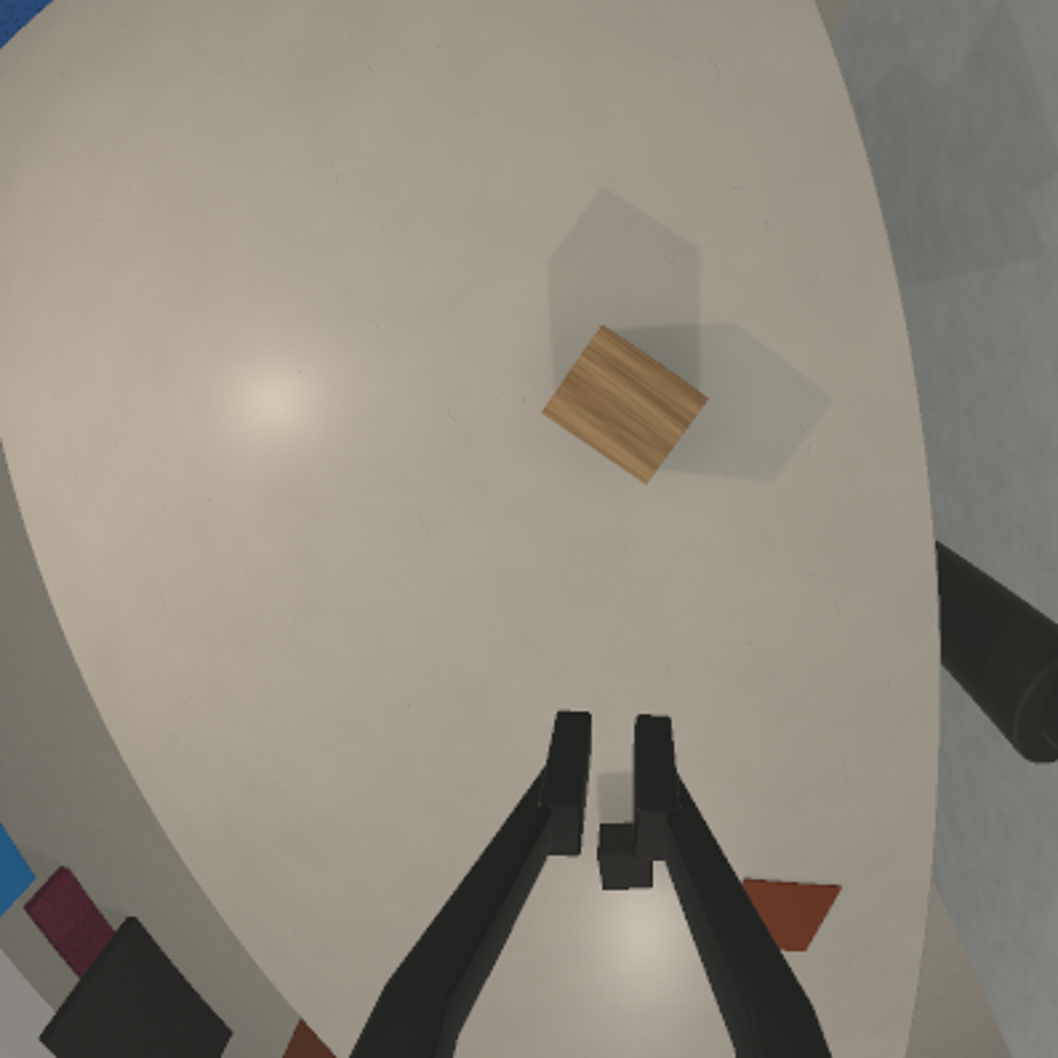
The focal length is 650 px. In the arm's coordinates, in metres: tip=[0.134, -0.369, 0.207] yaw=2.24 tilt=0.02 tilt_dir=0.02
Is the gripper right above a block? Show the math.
Block: at (624, 403)
Going straight down, the gripper lands at: (628, 521)
Offset right in the image ≈ -0.004 m
Offset up in the image ≈ 0.067 m
Image right, in the arm's axes = (cos(yaw), sin(yaw)) = (cos(2.24), sin(2.24)) = (-0.620, 0.784)
Image up, in the arm's axes = (-sin(yaw), cos(yaw)) = (-0.784, -0.620)
Move = offset right * image right + offset up * image up = -0.004 * (-0.620, 0.784) + 0.067 * (-0.784, -0.620) = (-0.050, -0.045) m
Target = tip + move = (0.134, -0.369) + (-0.050, -0.045) = (0.084, -0.414) m
Length of the move = sqrt((-0.050)^2 + (-0.045)^2) = 0.067 m
Lined up (within 0.02 m)? 0.067 >= 0.02, so no
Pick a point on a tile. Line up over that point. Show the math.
Tile: at (792, 910)
Going straight down, the gripper lands at: (628, 521)
Offset right in the image ≈ 0.145 m
Offset up in the image ≈ -0.299 m
Image right, in the arm's axes = (cos(yaw), sin(yaw)) = (cos(2.24), sin(2.24)) = (-0.620, 0.784)
Image up, in the arm's axes = (-sin(yaw), cos(yaw)) = (-0.784, -0.620)
Move = offset right * image right + offset up * image up = 0.145 * (-0.620, 0.784) + (-0.299) * (-0.784, -0.620) = (0.145, 0.299) m
Target = tip + move = (0.134, -0.369) + (0.145, 0.299) = (0.279, -0.070) m
Length of the move = sqrt(0.145^2 + 0.299^2) = 0.332 m
Lined up before the move (within 0.02 m)? 0.332 >= 0.02, so no
